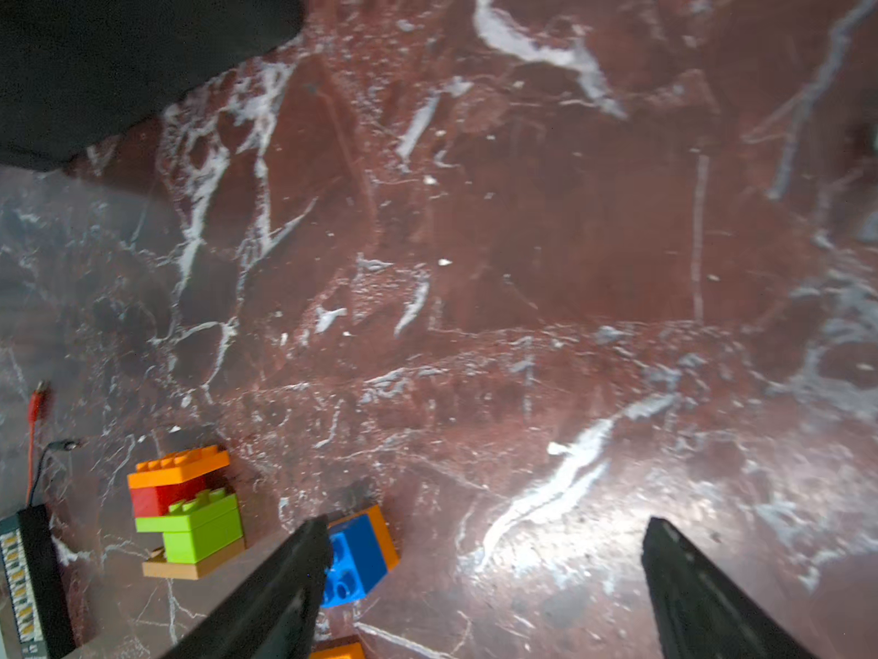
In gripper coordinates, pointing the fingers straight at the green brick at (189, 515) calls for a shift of 0.19 m left and 0.12 m down.
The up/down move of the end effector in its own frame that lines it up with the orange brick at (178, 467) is 0.10 m down.
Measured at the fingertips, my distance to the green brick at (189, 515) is 0.25 m.
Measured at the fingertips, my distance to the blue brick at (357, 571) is 0.13 m.
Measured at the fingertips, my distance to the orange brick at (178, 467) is 0.25 m.
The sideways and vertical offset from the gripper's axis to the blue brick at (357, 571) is 0.06 m left and 0.10 m down.
